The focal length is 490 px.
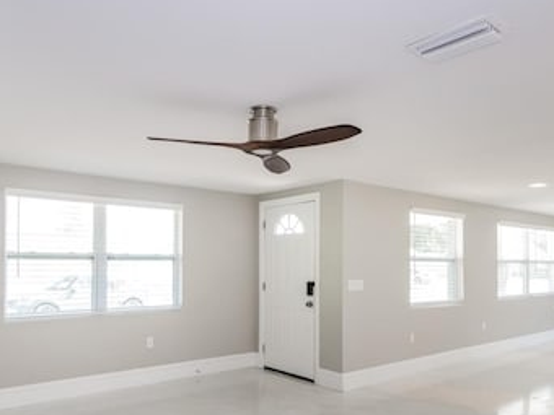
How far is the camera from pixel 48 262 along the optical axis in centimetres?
496

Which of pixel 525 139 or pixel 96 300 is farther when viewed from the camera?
pixel 96 300

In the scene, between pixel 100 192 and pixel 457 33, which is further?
pixel 100 192

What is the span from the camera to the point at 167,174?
5234 millimetres

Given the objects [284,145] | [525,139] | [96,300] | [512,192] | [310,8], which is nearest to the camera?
[310,8]

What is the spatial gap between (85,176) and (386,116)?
11.0 ft

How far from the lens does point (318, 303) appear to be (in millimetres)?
5539

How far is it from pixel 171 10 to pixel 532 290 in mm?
8256

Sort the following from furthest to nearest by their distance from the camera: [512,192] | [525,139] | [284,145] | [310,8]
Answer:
[512,192] → [525,139] → [284,145] → [310,8]

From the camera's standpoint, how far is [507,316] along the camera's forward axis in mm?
7596

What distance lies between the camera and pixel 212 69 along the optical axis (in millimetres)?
2501

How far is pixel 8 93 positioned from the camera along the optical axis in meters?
2.90

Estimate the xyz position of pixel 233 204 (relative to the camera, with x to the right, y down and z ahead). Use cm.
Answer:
(-55, -2, 638)

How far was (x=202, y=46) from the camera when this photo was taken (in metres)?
2.26

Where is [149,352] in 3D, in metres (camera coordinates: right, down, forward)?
(-1.45, 1.65, 5.46)

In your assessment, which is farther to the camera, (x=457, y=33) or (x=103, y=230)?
(x=103, y=230)

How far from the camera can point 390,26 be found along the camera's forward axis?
2072 mm

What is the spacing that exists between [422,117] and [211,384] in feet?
12.0

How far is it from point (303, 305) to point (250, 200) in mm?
1618

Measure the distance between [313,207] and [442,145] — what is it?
2.06m

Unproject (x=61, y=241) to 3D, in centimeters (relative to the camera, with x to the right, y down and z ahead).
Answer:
(-219, 37, 505)

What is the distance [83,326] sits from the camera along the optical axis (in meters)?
5.04

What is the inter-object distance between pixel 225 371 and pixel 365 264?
7.19 feet
